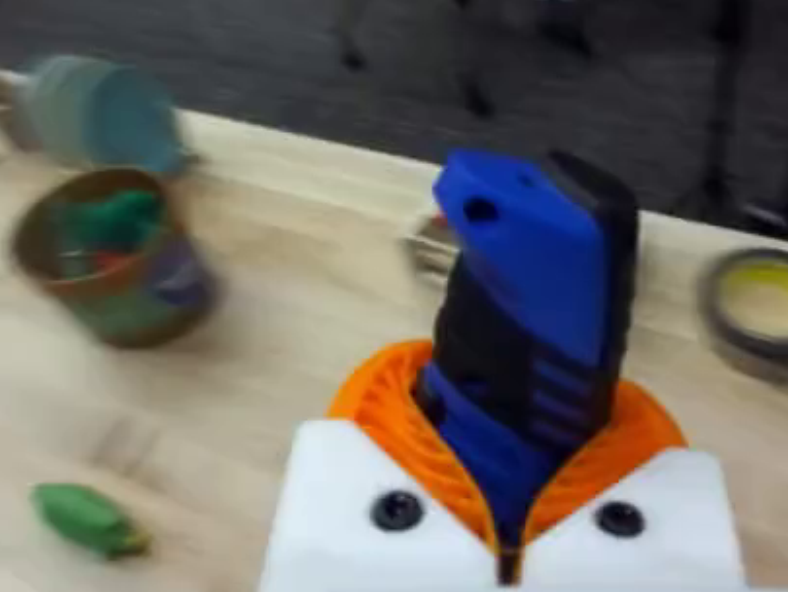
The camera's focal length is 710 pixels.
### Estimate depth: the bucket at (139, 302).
roughly 22.7 in

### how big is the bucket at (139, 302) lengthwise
roughly 6.3 in

